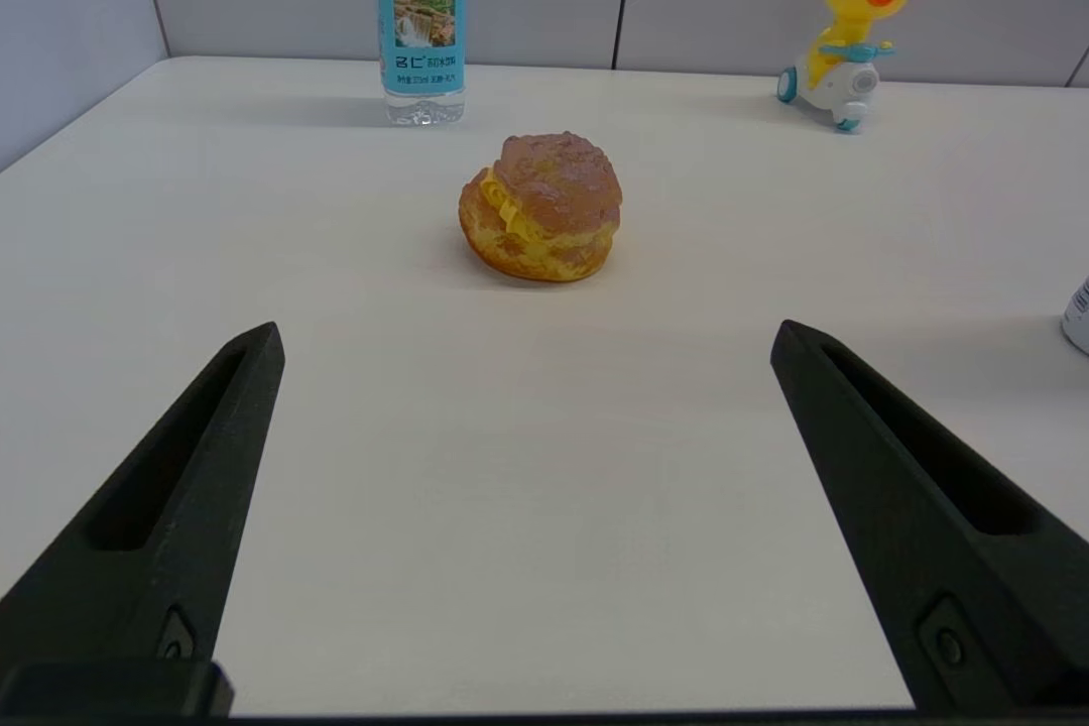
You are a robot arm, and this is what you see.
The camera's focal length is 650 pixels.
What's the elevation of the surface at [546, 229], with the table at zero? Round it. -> Roughly 3 cm.
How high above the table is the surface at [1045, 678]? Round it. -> Roughly 11 cm.
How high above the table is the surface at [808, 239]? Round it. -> Roughly 0 cm.
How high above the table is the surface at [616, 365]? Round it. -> Roughly 0 cm.
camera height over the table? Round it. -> Roughly 18 cm.
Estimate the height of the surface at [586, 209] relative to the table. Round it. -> Roughly 4 cm.
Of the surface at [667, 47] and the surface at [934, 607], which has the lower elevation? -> The surface at [667, 47].
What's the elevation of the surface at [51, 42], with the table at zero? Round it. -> Roughly 5 cm.
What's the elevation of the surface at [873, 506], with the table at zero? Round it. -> Roughly 10 cm.
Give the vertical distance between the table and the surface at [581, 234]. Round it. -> Roughly 3 cm.
